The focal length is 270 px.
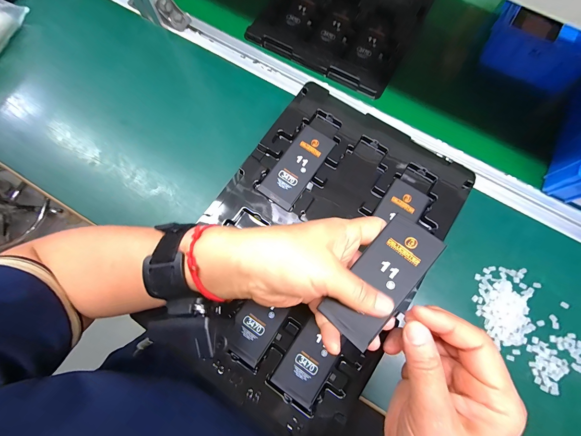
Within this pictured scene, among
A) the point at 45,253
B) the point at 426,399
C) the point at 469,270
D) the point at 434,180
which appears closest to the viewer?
the point at 426,399

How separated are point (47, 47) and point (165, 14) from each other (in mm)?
188

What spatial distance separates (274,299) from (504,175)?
1.213ft

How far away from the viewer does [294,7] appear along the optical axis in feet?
1.401

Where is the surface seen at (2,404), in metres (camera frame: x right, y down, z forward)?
(-0.153, 0.099, 0.144)

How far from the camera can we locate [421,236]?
210 millimetres

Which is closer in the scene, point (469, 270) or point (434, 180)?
point (434, 180)

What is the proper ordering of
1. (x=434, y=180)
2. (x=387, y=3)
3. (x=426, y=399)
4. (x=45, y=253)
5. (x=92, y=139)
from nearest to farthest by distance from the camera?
(x=426, y=399)
(x=45, y=253)
(x=434, y=180)
(x=92, y=139)
(x=387, y=3)

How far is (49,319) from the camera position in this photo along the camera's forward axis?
200 mm

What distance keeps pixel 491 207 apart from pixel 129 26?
0.591m

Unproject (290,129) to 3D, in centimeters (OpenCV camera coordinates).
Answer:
(0.1, -10.3, 32.0)

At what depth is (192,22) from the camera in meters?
0.428

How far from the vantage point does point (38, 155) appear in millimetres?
368

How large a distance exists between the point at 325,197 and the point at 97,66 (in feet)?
1.315

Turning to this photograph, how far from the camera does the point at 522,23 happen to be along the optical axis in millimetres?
419

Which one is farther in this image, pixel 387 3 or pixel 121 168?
pixel 387 3

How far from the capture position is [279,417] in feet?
0.808

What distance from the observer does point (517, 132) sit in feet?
1.507

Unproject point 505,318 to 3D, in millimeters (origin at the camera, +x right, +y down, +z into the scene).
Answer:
(252, 117, 319)

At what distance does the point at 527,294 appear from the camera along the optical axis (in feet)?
1.070

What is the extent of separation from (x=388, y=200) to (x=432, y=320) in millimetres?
151

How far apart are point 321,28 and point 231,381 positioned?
48.8cm
